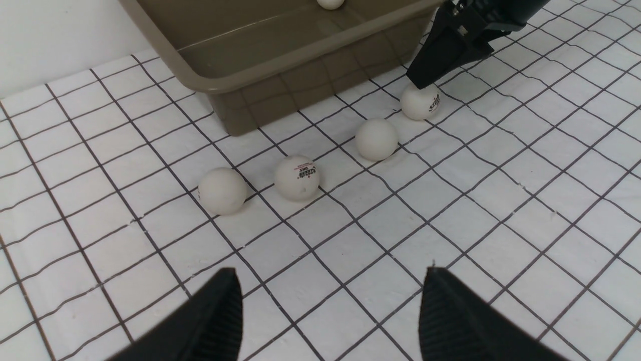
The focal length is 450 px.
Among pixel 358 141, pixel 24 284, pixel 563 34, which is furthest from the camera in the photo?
pixel 563 34

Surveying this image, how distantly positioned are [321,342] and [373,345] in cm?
3.6

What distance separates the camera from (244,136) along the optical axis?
17.56 inches

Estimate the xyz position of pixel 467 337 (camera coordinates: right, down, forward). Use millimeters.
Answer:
(28, 30, 89)

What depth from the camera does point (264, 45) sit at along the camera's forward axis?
544 mm

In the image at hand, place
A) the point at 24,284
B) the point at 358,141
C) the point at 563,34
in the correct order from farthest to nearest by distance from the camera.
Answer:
the point at 563,34, the point at 358,141, the point at 24,284

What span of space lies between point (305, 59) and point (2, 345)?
30.7 centimetres

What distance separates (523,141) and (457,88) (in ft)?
0.308

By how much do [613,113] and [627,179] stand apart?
96 millimetres

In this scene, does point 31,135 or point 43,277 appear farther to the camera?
point 31,135

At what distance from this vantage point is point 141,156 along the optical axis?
42.5cm

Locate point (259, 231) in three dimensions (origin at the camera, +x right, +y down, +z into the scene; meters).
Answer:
(-0.053, 0.037, 0.376)

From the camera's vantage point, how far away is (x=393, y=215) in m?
0.389

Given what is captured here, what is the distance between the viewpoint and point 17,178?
404 mm

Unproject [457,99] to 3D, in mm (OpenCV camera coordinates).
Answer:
(146, -94, 490)

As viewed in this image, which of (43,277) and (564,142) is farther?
(564,142)

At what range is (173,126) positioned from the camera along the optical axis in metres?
0.452

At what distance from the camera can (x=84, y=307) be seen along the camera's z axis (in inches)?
13.00

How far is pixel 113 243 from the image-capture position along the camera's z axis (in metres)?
0.365

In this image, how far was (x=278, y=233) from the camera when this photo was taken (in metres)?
0.374

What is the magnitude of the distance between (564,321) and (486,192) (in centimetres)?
12.3

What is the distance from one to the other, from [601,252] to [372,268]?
0.190 meters

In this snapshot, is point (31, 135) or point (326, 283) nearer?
point (326, 283)
